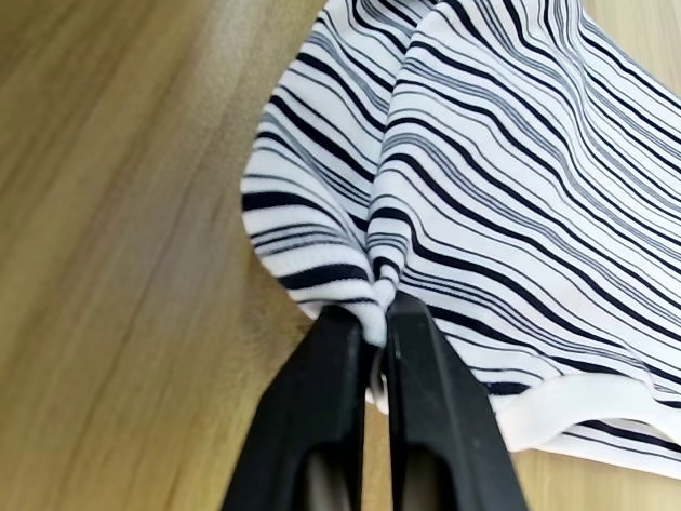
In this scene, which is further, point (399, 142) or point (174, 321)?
point (399, 142)

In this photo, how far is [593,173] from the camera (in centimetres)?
18.9

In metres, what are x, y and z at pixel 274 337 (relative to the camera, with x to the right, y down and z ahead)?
(-0.021, 0.026, 0.101)

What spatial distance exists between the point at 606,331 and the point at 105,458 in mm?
208

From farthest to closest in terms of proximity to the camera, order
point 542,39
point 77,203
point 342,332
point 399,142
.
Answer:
point 542,39 → point 399,142 → point 77,203 → point 342,332

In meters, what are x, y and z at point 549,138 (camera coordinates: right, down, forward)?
(0.108, -0.060, 0.173)

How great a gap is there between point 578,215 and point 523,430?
0.112 meters

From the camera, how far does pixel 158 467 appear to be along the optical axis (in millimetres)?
88

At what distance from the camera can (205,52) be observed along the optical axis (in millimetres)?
121

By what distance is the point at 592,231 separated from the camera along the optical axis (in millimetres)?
172

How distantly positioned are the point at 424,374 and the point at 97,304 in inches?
3.50

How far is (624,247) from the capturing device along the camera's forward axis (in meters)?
0.180

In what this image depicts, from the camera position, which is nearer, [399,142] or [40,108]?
[40,108]

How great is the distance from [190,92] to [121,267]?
0.063 meters

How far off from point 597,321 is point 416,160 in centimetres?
12.1

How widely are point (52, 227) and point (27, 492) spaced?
0.067 meters

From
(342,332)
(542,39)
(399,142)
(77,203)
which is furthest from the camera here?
(542,39)

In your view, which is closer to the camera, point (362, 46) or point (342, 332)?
point (342, 332)

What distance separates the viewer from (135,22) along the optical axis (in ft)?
0.374

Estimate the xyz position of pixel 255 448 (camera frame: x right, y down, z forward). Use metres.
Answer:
(-0.015, 0.033, 0.055)

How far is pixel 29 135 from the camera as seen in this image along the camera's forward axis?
0.309 ft

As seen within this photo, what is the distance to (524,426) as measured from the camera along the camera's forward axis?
0.125 m

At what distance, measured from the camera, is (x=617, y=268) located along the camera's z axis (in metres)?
0.173
